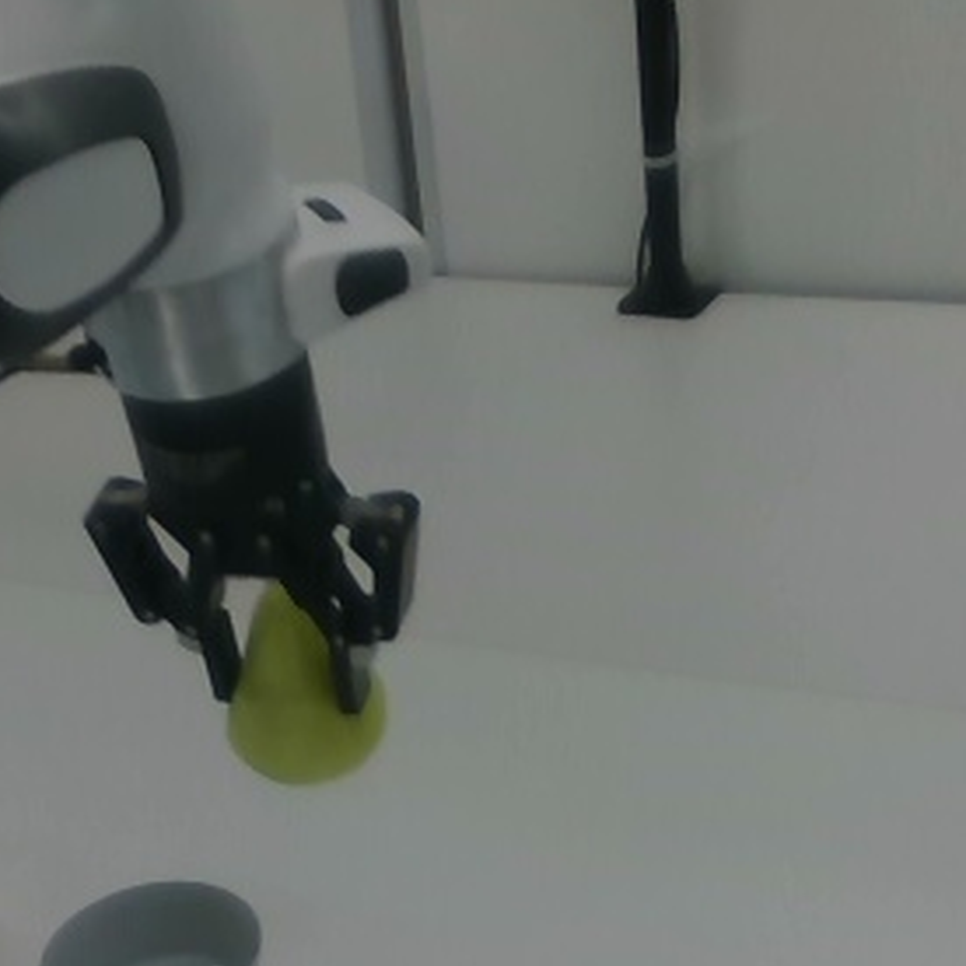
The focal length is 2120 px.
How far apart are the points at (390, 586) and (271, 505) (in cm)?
5.7
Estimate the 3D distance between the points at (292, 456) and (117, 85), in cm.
17.6
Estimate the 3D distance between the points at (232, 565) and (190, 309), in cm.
14.4
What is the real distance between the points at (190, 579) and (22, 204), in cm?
24.0
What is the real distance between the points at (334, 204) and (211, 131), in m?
0.098
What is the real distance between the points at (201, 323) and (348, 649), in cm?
18.1
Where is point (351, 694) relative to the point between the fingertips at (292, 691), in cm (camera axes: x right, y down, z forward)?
2.6, 0.2, -2.3
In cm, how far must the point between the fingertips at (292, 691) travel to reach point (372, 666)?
4.2
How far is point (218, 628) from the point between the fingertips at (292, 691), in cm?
4.3
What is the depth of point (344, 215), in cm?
79.8
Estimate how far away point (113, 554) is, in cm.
88.6
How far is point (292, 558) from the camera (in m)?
0.852
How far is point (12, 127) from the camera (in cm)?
65.7
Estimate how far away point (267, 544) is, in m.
0.846
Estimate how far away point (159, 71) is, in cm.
69.4
